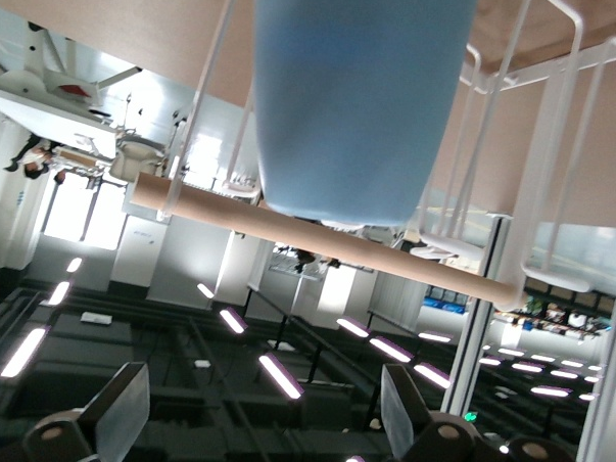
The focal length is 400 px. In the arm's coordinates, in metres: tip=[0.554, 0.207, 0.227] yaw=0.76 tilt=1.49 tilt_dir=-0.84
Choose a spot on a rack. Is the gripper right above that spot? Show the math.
Rack: at (545, 166)
Going straight down, the gripper lands at: (329, 150)
Offset right in the picture ≈ 0.142 m
Offset up in the picture ≈ -0.095 m
Picture right, in the arm's axes = (cos(yaw), sin(yaw)) = (cos(0.76), sin(0.76)) = (0.725, 0.689)
Picture up, in the arm's axes = (-sin(yaw), cos(yaw)) = (-0.689, 0.725)
Move = offset right × picture right + offset up × picture up = 0.142 × (0.725, 0.689) + (-0.095) × (-0.689, 0.725) = (0.168, 0.029) m
Goal = tip + move = (0.554, 0.207) + (0.168, 0.029) = (0.722, 0.236) m
Distance to move = √(0.168² + 0.029²) = 0.170 m
Lined up (within 0.02 m)? 0.170 ≥ 0.02, so no
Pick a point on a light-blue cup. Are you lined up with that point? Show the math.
Light-blue cup: at (366, 94)
Going straight down, the gripper lands at: (329, 150)
Offset right in the picture ≈ 0.008 m
Offset up in the picture ≈ 0.005 m
Picture right, in the arm's axes = (cos(yaw), sin(yaw)) = (cos(0.76), sin(0.76)) = (0.725, 0.689)
Picture up, in the arm's axes = (-sin(yaw), cos(yaw)) = (-0.689, 0.725)
Move = offset right × picture right + offset up × picture up = 0.008 × (0.725, 0.689) + 0.005 × (-0.689, 0.725) = (0.002, 0.009) m
Goal = tip + move = (0.554, 0.207) + (0.002, 0.009) = (0.556, 0.216) m
Distance to move = √(0.002² + 0.009²) = 0.009 m
Lined up (within 0.02 m)? 0.009 < 0.02, so yes
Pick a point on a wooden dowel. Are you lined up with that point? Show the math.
Wooden dowel: at (269, 225)
Going straight down, the gripper lands at: (329, 150)
Offset right in the picture ≈ -0.016 m
Offset up in the picture ≈ -0.019 m
Picture right, in the arm's axes = (cos(yaw), sin(yaw)) = (cos(0.76), sin(0.76)) = (0.725, 0.689)
Picture up, in the arm's axes = (-sin(yaw), cos(yaw)) = (-0.689, 0.725)
Move = offset right × picture right + offset up × picture up = -0.016 × (0.725, 0.689) + (-0.019) × (-0.689, 0.725) = (0.001, -0.025) m
Goal = tip + move = (0.554, 0.207) + (0.001, -0.025) = (0.555, 0.182) m
Distance to move = √(0.001² + (-0.025)²) = 0.025 m
Lined up (within 0.02 m)? 0.025 ≥ 0.02, so no
